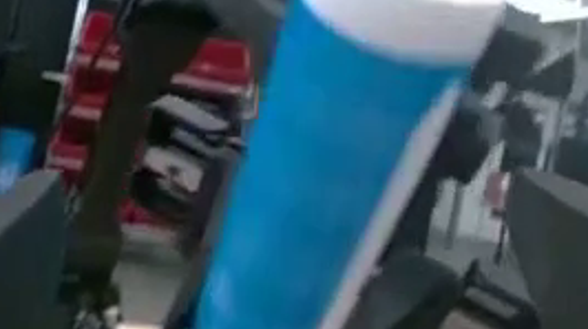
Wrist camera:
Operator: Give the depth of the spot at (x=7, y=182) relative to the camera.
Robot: 411.1cm
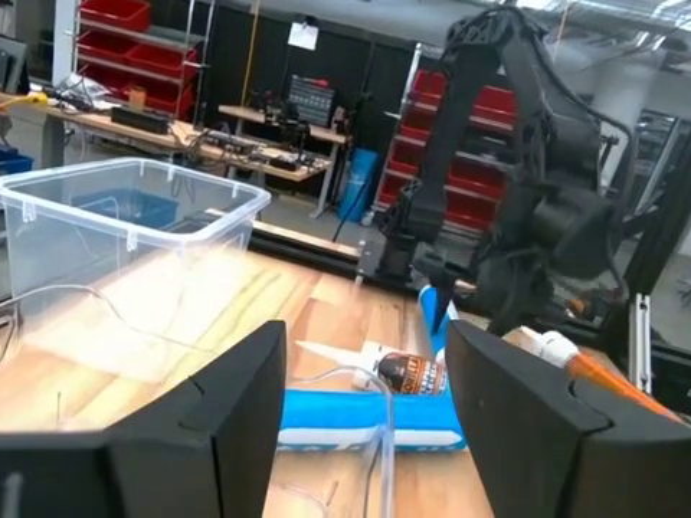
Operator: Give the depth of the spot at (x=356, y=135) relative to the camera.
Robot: 451.0cm
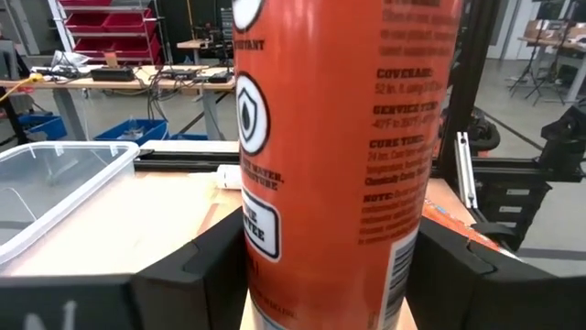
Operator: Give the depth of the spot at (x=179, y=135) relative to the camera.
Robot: 285.2cm
